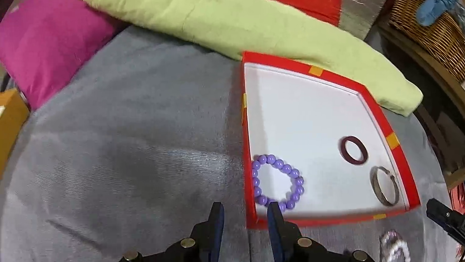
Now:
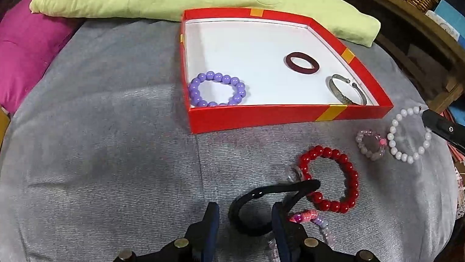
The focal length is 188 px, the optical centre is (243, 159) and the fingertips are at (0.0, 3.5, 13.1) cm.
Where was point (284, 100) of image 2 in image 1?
[333, 199]
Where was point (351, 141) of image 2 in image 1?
[377, 242]
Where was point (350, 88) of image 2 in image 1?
[388, 181]
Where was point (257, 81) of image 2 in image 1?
[313, 171]
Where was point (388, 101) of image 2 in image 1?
[417, 198]
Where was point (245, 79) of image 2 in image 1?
[302, 170]
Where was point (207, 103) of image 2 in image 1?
[266, 199]
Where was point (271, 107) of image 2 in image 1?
[324, 217]
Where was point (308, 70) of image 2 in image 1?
[357, 161]
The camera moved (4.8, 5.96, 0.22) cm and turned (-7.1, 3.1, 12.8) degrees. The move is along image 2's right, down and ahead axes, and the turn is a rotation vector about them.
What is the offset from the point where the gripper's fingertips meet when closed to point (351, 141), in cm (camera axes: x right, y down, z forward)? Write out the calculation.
Same point in image 1: (377, 242)
Lens distortion: too large to triangulate
Estimated depth ≈ 17.9 cm
Right of the camera ≈ 11.7 cm
Down from the camera ≈ -1.9 cm
Offset = (right, down, depth) − fingertips = (11.7, -1.9, 17.9) − (0.0, 3.5, 13.1) = (11.7, -5.4, 4.8) cm
If I closed now, would that point be between the fingertips? no
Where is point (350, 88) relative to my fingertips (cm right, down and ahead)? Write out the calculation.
Same point in image 1: (388, 181)
Lens distortion: too large to triangulate
Estimated depth ≈ 22.6 cm
Right of the camera ≈ 15.5 cm
Down from the camera ≈ -10.3 cm
Offset = (right, down, depth) − fingertips = (15.5, -10.3, 22.6) − (0.0, 3.5, 13.1) = (15.5, -13.8, 9.5) cm
If I closed now, would that point be between the fingertips? no
